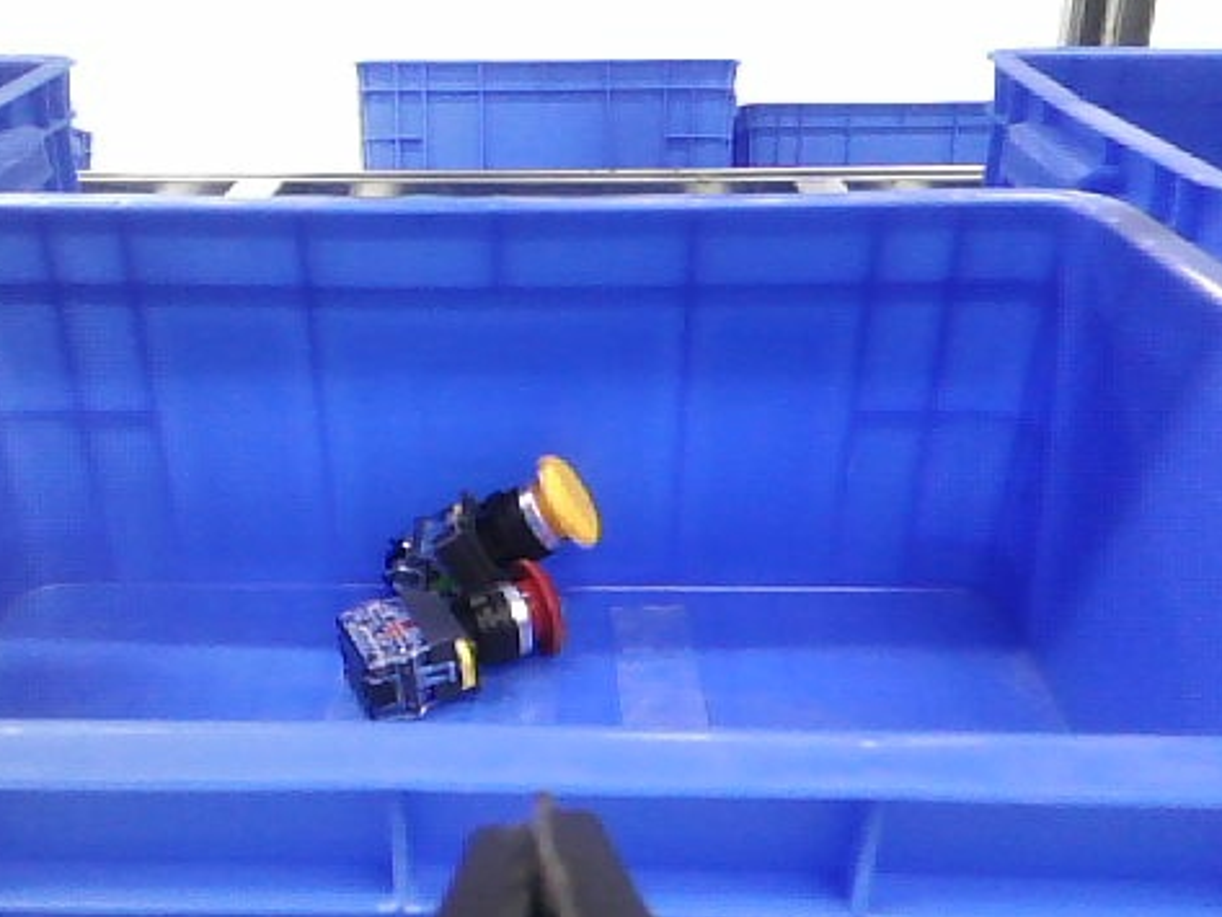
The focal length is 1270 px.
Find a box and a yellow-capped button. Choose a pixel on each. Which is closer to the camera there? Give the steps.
Box: pixel (523, 758), depth ≈ 18.2 cm
Yellow-capped button: pixel (559, 507), depth ≈ 46.8 cm
Comparison: 18.2 < 46.8
Closer to the camera: box
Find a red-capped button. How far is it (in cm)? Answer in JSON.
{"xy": [528, 616], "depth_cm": 46.7}
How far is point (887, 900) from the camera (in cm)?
19.2
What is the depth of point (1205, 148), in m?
0.741
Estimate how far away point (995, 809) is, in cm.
18.3
